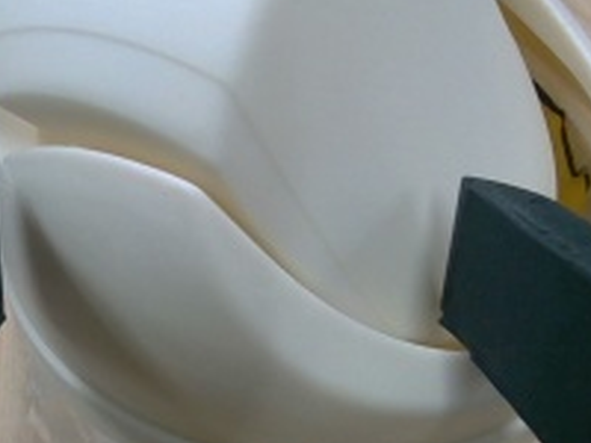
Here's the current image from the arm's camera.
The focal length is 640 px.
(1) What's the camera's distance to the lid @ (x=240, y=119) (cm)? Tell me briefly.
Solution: The lid @ (x=240, y=119) appears at a camera distance of 8.8 centimetres.
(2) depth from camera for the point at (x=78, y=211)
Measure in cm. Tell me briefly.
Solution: The scene depth at the point at (x=78, y=211) is 9.2 centimetres.
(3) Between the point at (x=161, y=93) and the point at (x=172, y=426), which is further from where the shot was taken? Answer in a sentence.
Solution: In terms of distance to the camera, between the point at (x=172, y=426) and the point at (x=161, y=93) the larger belongs to the point at (x=172, y=426).
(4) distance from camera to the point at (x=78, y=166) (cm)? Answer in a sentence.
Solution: The point at (x=78, y=166) appears at a camera distance of 8.9 centimetres.
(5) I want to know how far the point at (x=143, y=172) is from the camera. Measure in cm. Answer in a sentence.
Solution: The range from the camera to the point at (x=143, y=172) is 8.7 centimetres.
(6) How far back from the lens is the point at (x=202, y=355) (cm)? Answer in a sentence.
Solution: The camera sees the point at (x=202, y=355) at a depth of 9.7 centimetres.
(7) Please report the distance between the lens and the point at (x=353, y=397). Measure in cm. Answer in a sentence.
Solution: The image puts the point at (x=353, y=397) at a depth of 10.1 centimetres.
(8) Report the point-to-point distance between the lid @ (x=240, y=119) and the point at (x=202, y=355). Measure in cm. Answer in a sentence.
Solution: The straight-line distance between the lid @ (x=240, y=119) and the point at (x=202, y=355) is 3.6 centimetres.
